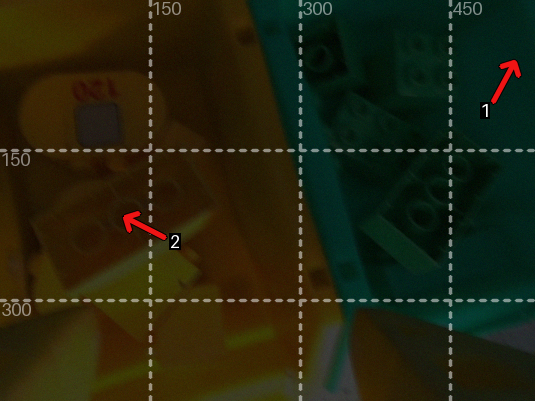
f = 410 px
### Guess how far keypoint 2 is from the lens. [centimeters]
Roughly 15.5 cm

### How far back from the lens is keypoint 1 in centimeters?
Roughly 17.1 cm

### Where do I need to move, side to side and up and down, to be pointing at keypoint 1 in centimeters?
Right 12.2 cm, then up 3.8 cm

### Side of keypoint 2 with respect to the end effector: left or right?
Left

